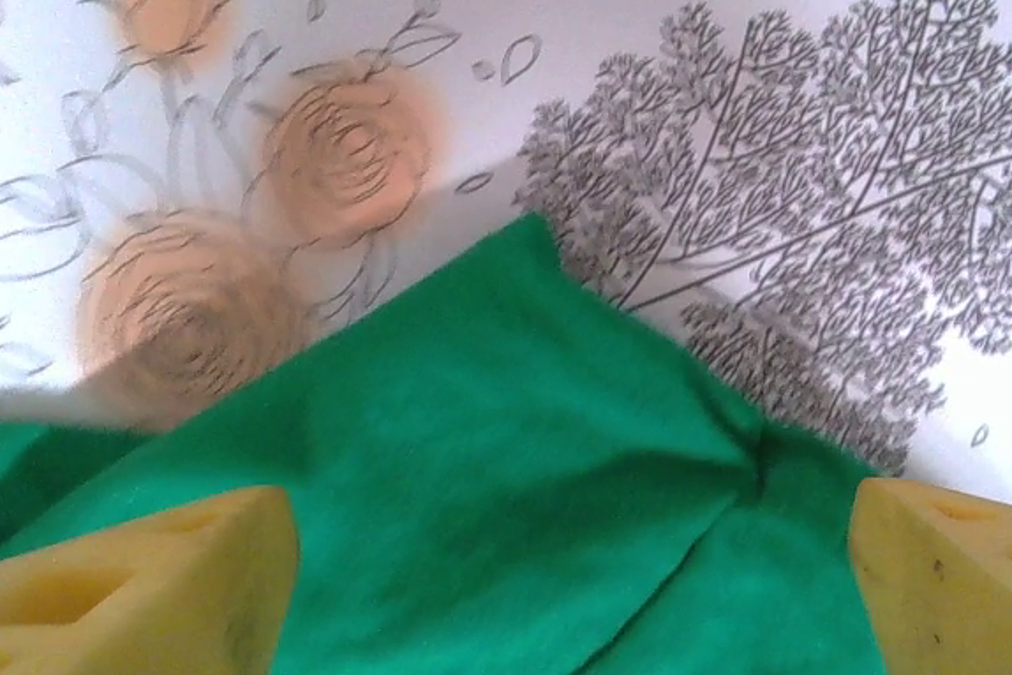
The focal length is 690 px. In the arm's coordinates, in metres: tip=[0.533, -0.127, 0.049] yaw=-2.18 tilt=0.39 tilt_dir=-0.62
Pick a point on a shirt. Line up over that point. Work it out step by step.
Shirt: pixel (491, 430)
Where the gripper would land: (572, 472)
Error right in the image: about -0.012 m
Error up in the image: about 0.007 m
Image right, in the arm's axes = (cos(yaw), sin(yaw)) = (cos(-2.18), sin(-2.18)) = (-0.572, -0.820)
Image up, in the arm's axes = (-sin(yaw), cos(yaw)) = (0.820, -0.572)
Move = error right * image right + error up * image up = -0.012 * (-0.572, -0.820) + 0.007 * (0.820, -0.572) = (0.013, 0.006) m
Goal = tip + move = (0.533, -0.127) + (0.013, 0.006) = (0.546, -0.121) m
Length of the move = sqrt(0.013^2 + 0.006^2) = 0.014 m
Lined up before the move (within 0.02 m)? 0.014 < 0.02, so yes
